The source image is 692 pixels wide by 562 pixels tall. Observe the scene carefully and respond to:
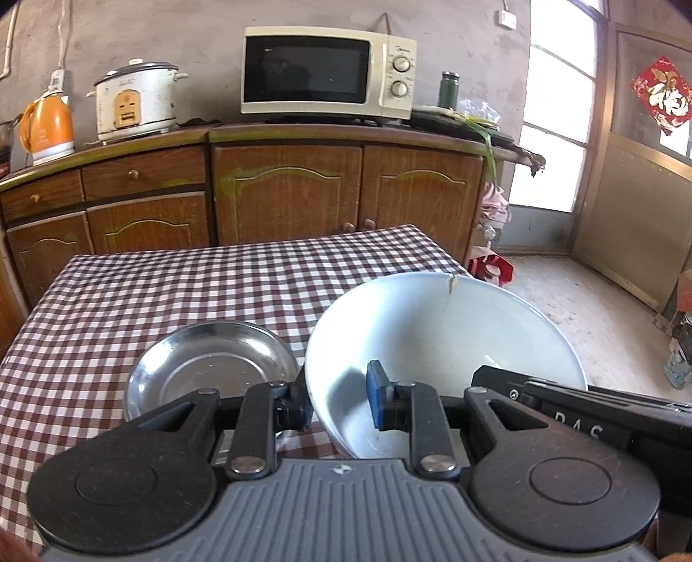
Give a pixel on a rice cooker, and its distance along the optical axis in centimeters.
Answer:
[136,101], 62.8 centimeters

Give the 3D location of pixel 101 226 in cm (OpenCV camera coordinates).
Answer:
(-66.9, -18.9, 68.9)

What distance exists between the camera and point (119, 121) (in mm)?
635

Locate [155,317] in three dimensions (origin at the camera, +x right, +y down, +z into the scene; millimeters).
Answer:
(-303, 36, 454)

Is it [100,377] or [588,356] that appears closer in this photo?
[100,377]

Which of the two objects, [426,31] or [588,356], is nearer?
[426,31]

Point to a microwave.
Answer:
[327,71]

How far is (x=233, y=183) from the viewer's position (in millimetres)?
731

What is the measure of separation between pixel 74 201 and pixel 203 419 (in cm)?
94.2

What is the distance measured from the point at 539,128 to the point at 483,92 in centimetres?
61.5

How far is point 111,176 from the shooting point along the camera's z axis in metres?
0.633

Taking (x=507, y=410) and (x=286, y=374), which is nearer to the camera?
(x=507, y=410)

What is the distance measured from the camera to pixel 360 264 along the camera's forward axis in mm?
642

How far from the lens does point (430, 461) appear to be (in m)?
0.060

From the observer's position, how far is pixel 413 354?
173 mm

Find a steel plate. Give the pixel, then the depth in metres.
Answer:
[207, 363], 0.385 metres

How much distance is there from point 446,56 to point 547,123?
2.968ft

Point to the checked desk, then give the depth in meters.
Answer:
(172, 294), 0.505 meters

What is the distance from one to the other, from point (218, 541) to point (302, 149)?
2.607ft

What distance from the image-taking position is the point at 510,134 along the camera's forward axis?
4.233 ft

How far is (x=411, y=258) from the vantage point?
2.229 feet
